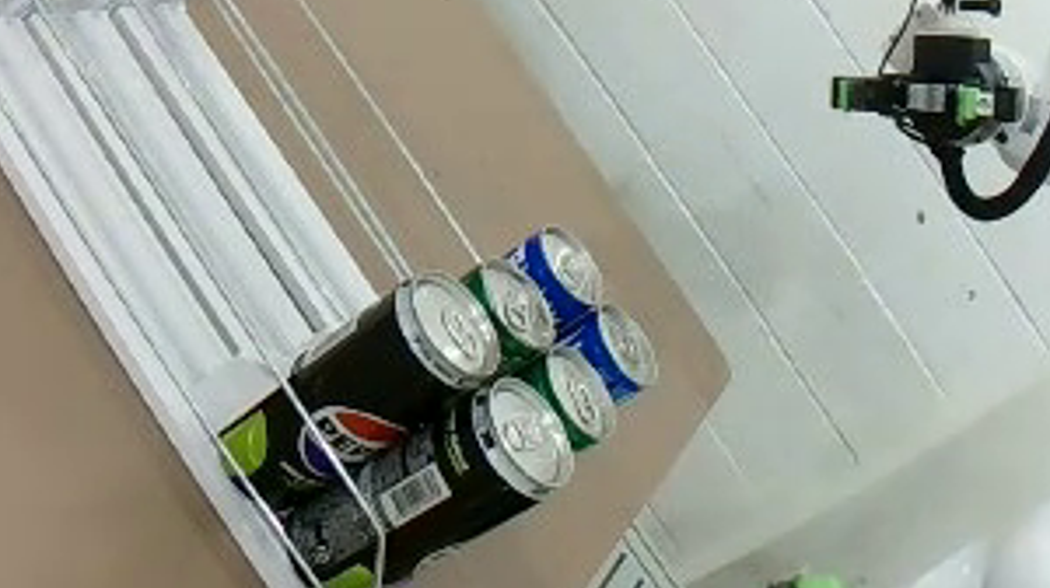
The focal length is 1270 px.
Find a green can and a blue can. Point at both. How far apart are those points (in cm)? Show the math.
Green can: at (558, 372), depth ~ 60.4 cm
Blue can: at (558, 260), depth ~ 66.9 cm
Difference across the image ~ 5.3 cm
Depth difference = 66.9 - 60.4 = 6.5 cm
Distance = sqrt(difference across the image**2 + depth difference**2) = sqrt(5.3**2 + 6.5**2) = 8.4 cm
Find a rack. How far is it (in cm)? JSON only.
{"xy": [138, 145], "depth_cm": 67.8}
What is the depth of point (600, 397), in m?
0.62
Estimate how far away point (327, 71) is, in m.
0.90
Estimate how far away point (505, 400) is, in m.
0.54
